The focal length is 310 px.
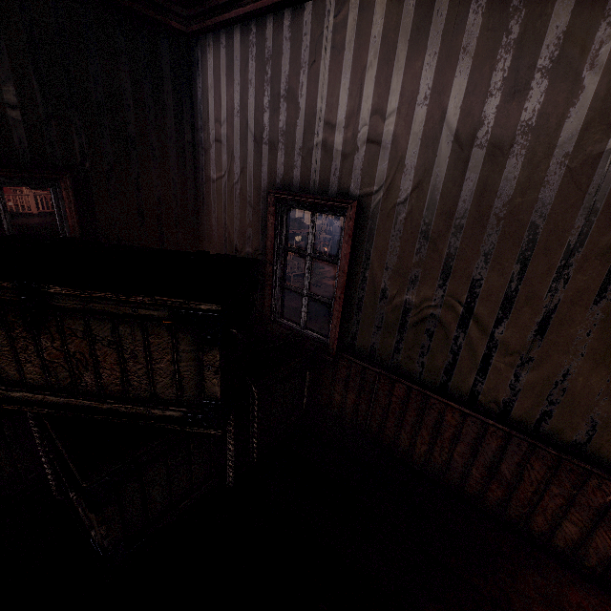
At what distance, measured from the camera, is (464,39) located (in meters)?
1.91

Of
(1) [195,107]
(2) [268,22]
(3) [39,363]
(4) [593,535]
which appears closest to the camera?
(3) [39,363]

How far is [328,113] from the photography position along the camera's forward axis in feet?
8.52

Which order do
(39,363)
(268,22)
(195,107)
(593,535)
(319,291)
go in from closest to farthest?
(39,363) → (593,535) → (268,22) → (195,107) → (319,291)

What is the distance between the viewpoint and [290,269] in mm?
25484

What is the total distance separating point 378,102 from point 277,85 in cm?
110

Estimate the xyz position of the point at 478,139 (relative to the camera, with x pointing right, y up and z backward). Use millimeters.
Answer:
(1130, 1080, -1992)

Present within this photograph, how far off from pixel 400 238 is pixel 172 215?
9.42ft

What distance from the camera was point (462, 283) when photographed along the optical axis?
2.27m

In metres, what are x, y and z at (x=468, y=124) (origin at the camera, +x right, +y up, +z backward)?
(1.07, 1.19, -2.01)

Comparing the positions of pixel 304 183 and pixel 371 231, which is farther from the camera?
pixel 304 183

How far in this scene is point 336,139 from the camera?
2.61m

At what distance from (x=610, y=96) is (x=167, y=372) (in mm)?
2834

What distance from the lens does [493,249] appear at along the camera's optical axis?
6.86ft

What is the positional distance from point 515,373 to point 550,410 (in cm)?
31

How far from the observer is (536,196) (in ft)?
6.17

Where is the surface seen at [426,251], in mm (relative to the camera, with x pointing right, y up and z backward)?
(939, 419, -2375)

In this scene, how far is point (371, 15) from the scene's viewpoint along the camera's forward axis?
2.21 m

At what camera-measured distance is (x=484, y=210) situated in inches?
81.4

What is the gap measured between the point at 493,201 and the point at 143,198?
11.5ft

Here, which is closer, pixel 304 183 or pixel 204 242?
pixel 304 183

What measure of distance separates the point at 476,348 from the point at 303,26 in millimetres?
2979

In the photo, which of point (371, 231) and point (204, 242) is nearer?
point (371, 231)
